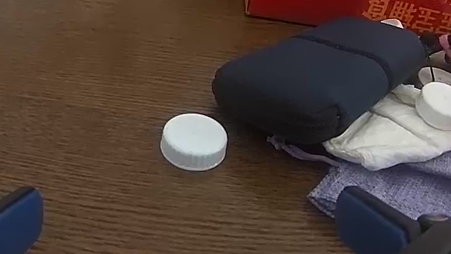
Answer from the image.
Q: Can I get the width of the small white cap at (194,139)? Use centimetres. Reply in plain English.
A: I'd say 2.9 centimeters.
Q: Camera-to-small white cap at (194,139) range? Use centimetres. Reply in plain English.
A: It's roughly 20.0 centimeters from the lens.
